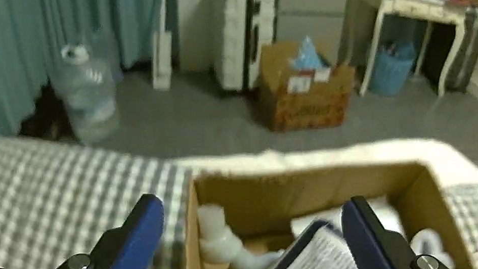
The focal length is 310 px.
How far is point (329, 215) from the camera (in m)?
0.275
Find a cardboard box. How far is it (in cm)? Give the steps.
Location: (294, 98)
Endpoints: (260, 85), (352, 90)
Span in pixels = √((352 - 260)² + (90 - 85)²) = 92 px
Real span ≈ 46.9 cm
Depth = focal length × real span / span in pixels = 310 × 46.9 / 92 = 158.0 cm
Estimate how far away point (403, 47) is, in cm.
189.1
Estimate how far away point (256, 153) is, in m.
1.431
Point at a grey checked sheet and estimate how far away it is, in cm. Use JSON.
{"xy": [52, 205], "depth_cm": 29.1}
